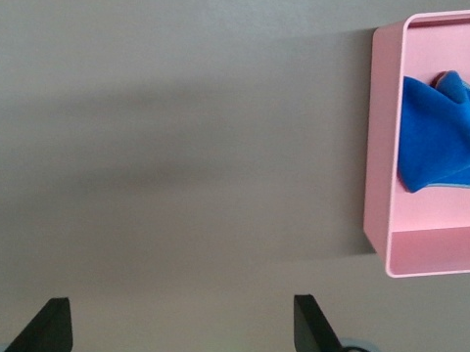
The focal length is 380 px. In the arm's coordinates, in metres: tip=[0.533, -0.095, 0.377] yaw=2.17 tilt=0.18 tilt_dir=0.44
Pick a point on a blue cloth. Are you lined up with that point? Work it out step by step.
Blue cloth: at (445, 152)
Where the gripper would land: (206, 126)
Offset right in the image ≈ 0.304 m
Offset up in the image ≈ -0.021 m
Image right, in the arm's axes = (cos(yaw), sin(yaw)) = (cos(2.17), sin(2.17)) = (-0.564, 0.826)
Image up, in the arm's axes = (-sin(yaw), cos(yaw)) = (-0.826, -0.564)
Move = offset right × image right + offset up × image up = 0.304 × (-0.564, 0.826) + (-0.021) × (-0.826, -0.564) = (-0.154, 0.263) m
Target = tip + move = (0.533, -0.095) + (-0.154, 0.263) = (0.379, 0.168) m
Length of the move = √((-0.154)² + 0.263²) = 0.305 m
Lined up (within 0.02 m)? 0.305 ≥ 0.02, so no
